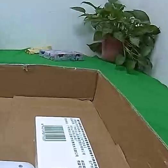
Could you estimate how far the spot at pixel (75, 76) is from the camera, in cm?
around 43.4 centimeters

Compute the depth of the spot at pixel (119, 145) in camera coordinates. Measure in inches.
around 12.0 inches

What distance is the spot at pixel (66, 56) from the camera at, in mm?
around 998 millimeters

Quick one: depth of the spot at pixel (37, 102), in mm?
around 399 millimeters

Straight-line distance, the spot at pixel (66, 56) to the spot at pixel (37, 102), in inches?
around 24.6 inches

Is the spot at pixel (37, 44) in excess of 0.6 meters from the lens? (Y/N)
Y

